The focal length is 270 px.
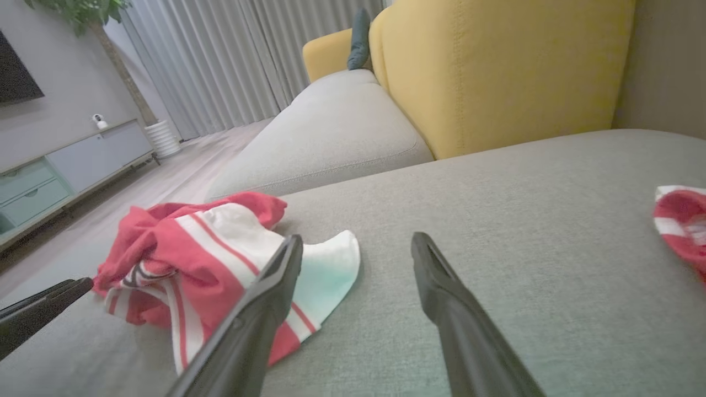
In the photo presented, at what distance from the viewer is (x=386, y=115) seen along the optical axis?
2.532 ft

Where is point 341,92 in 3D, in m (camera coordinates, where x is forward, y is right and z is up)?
(1.258, -0.058, 0.597)

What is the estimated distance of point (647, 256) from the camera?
0.177 meters

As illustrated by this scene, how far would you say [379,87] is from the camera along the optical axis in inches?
50.14

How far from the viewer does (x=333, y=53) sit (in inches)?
94.58

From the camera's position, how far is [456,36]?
423 millimetres

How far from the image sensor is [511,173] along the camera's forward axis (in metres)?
0.306

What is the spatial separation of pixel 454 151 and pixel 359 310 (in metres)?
0.443

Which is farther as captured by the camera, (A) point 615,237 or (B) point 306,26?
(B) point 306,26

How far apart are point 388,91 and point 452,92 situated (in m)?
0.996

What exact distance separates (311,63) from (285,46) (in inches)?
39.42

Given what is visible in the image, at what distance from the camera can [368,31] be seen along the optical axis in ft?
6.680

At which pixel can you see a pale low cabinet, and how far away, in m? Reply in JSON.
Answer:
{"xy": [66, 166], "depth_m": 1.898}

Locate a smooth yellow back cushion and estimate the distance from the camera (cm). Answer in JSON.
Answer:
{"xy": [496, 71], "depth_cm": 42.8}

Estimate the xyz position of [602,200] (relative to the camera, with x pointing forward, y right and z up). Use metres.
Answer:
(0.234, 0.220, 0.018)

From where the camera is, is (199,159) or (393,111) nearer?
(393,111)

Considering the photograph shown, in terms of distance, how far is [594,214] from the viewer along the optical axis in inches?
8.68

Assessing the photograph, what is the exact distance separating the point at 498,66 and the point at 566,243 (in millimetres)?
350

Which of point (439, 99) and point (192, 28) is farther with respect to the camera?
point (192, 28)
